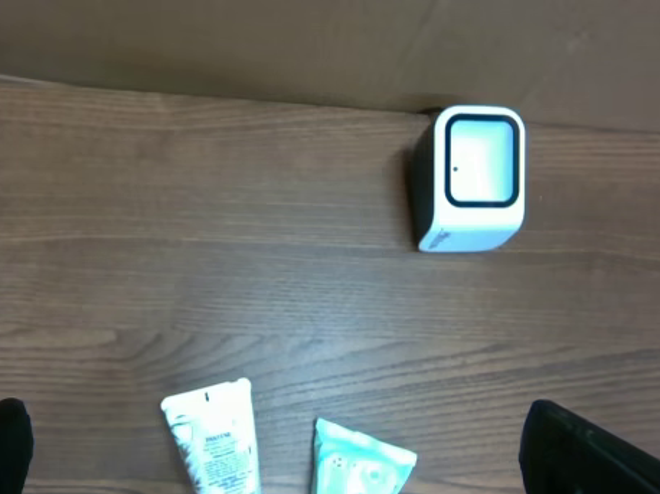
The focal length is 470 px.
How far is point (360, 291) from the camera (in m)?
0.458
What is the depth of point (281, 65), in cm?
46.5
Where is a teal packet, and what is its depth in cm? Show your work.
Position in the image: (363, 467)
Edge pixels: (315, 468), (410, 471)
Apparent size = sqrt((410 - 315)^2 + (471 - 468)^2) = 95 px
Physical size: about 8.2 cm
Depth = focal length * physical size / apparent size = 470 * 8.2 / 95 = 40.6 cm
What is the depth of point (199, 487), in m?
0.355
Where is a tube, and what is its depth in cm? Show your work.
Position in the image: (206, 412)
Edge pixels: (181, 456), (256, 448)
Apparent size = sqrt((256 - 181)^2 + (456 - 448)^2) = 75 px
Physical size: about 6.0 cm
Depth = focal length * physical size / apparent size = 470 * 6.0 / 75 = 37.6 cm
